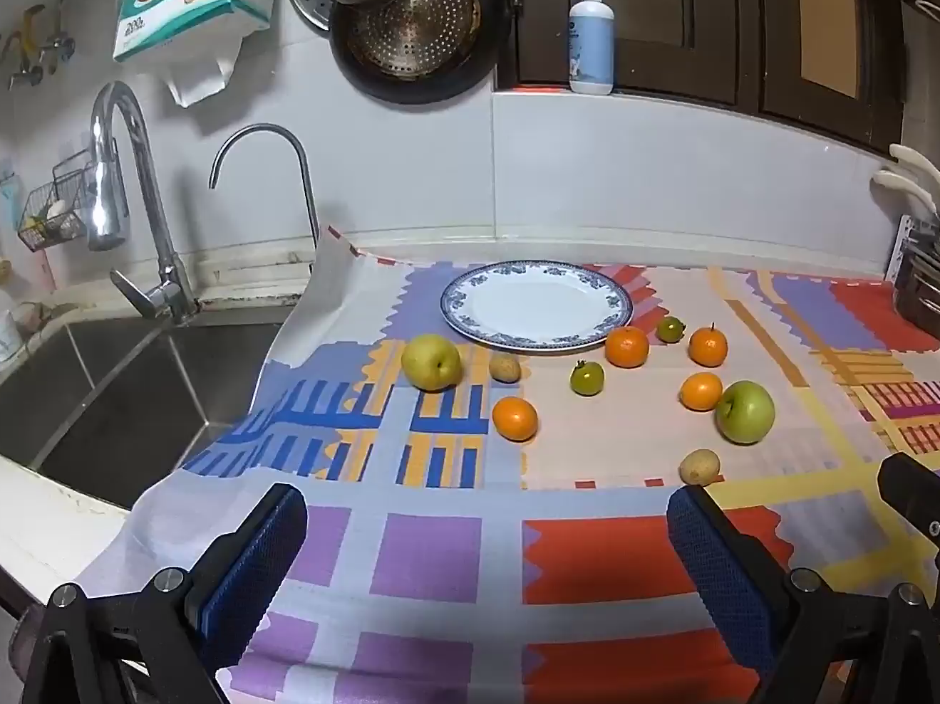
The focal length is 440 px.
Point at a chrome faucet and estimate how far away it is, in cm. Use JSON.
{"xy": [172, 295], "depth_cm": 52.1}
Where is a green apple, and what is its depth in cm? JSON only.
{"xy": [747, 411], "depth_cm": 28.2}
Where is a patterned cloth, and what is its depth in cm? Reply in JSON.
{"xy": [482, 601], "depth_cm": 21.4}
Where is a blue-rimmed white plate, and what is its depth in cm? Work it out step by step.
Position in the image: (525, 305)
Opposite edges: (440, 303), (631, 308)
Span in the image = sqrt((631 - 440)**2 + (308 - 303)**2) = 191 px
True span ~ 21.2 cm
Distance from the camera = focal length * true span / span in the image = 440 * 21.2 / 191 = 48.8 cm
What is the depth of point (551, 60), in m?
0.49
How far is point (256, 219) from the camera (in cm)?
57.4
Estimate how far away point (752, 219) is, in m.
0.53
